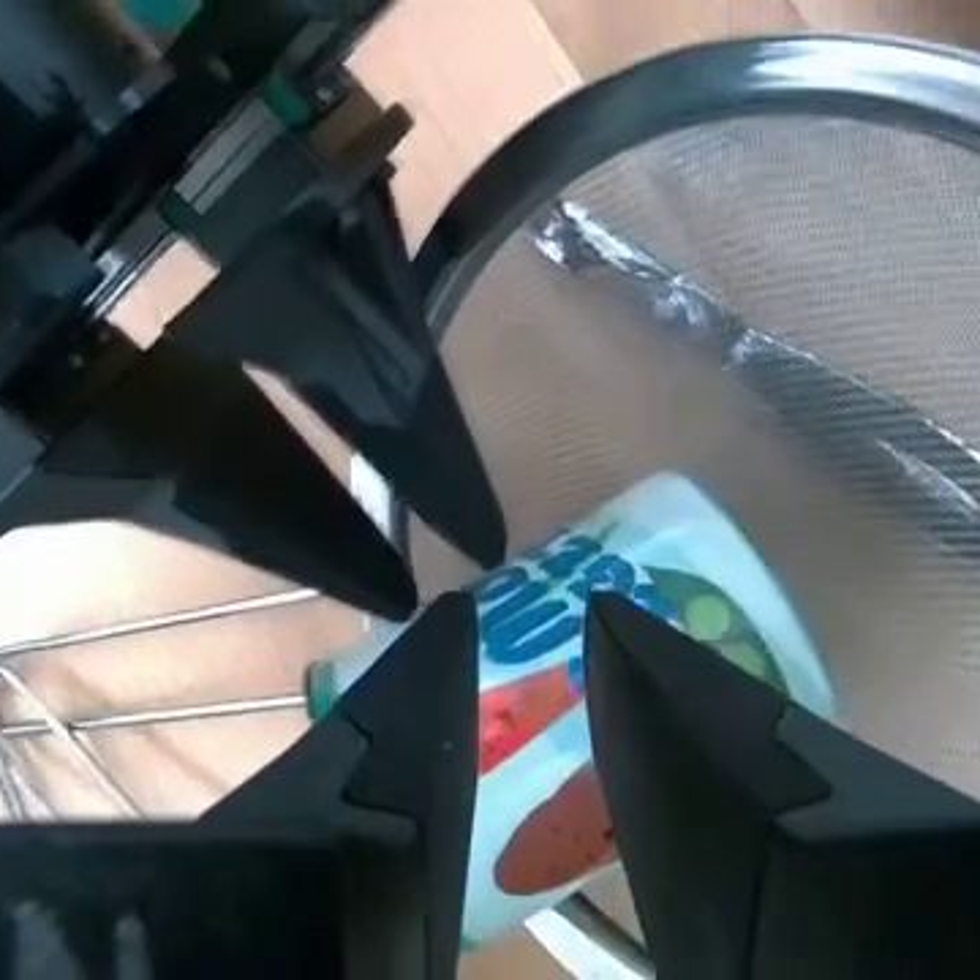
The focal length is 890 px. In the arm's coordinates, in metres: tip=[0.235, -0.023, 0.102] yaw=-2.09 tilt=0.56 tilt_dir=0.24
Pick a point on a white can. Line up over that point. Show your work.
White can: pixel (657, 548)
Going straight down, the gripper lands at: (679, 584)
Gap right in the image ≈ 0.005 m, after correcting for the viewing angle (in raw pixels, the point is left of the landing spot)
Gap up in the image ≈ 0.010 m
Image right, in the arm's axes = (cos(yaw), sin(yaw)) = (cos(-2.09), sin(-2.09)) = (-0.496, -0.868)
Image up, in the arm's axes = (-sin(yaw), cos(yaw)) = (0.868, -0.496)
Move = gap right * image right + gap up * image up = 0.005 * (-0.496, -0.868) + 0.010 * (0.868, -0.496) = (0.006, -0.009) m
New position = tip + move = (0.235, -0.023) + (0.006, -0.009) = (0.241, -0.032) m
Distance to move = sqrt(0.006^2 + (-0.009)^2) = 0.011 m
Lined up to begin with (within 0.02 m)? 0.011 < 0.02, so yes
